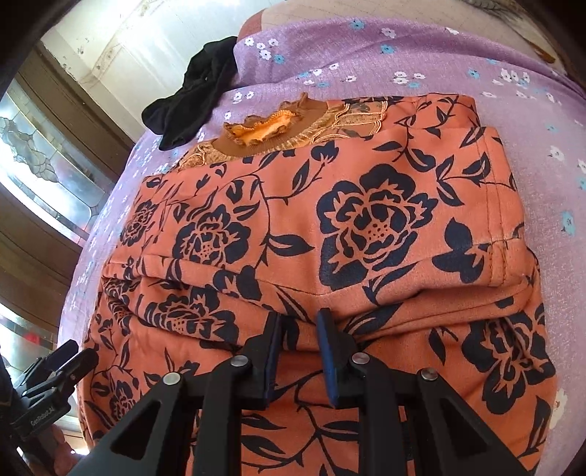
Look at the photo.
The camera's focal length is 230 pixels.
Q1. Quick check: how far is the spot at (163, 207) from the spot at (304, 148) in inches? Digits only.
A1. 6.8

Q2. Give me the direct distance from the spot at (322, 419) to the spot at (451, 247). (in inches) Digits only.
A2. 4.1

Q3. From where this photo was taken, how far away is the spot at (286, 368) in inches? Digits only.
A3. 4.0

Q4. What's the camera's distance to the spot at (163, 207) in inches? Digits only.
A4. 8.8

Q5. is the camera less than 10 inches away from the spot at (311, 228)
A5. Yes

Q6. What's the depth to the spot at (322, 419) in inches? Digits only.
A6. 3.6

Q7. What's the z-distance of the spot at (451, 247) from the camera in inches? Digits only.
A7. 3.4

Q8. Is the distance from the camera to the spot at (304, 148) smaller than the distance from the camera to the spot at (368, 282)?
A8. No

